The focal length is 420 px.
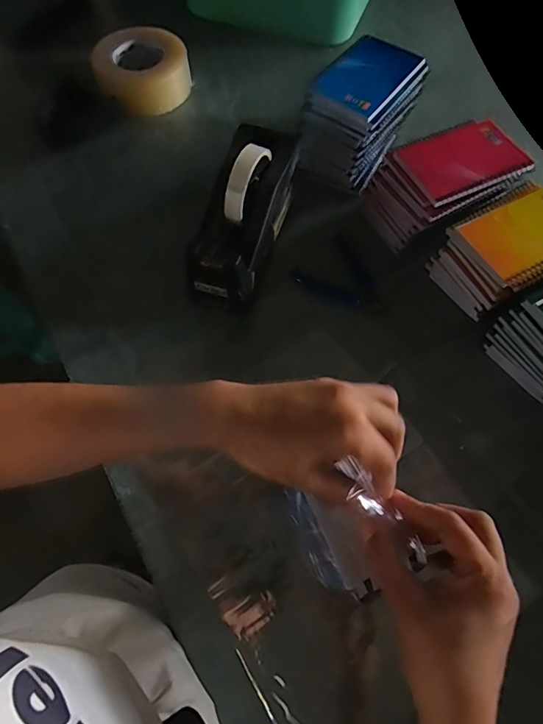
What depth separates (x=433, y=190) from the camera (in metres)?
0.449

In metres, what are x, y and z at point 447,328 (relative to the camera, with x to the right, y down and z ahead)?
(0.202, -0.038, 0.482)

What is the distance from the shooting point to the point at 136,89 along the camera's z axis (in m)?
0.606

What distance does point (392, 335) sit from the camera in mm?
475

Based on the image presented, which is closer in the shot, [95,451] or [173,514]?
[95,451]

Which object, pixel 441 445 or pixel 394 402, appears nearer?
pixel 394 402

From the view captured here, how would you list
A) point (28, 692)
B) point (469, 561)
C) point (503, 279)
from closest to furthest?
1. point (28, 692)
2. point (469, 561)
3. point (503, 279)

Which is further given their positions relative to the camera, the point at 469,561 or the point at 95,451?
the point at 95,451

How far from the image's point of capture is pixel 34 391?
0.267 metres

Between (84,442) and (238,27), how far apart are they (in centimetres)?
79.2

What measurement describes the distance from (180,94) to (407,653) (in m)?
0.736

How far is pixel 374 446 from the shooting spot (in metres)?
0.236

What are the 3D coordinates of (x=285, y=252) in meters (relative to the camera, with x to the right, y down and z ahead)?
(0.017, -0.140, 0.538)

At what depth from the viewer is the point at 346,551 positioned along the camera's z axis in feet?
0.908

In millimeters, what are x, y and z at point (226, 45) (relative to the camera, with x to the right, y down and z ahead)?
(-77, -549, 728)

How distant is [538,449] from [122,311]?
0.473 metres

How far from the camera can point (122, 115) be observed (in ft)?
2.009

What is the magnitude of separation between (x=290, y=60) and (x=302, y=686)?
0.892 metres

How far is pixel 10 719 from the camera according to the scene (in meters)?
0.173

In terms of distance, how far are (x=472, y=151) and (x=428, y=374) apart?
0.849 ft

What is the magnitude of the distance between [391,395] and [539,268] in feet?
0.922

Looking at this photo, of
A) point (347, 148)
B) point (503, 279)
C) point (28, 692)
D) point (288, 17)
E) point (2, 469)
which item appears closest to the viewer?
point (28, 692)

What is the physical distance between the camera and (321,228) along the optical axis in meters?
0.559
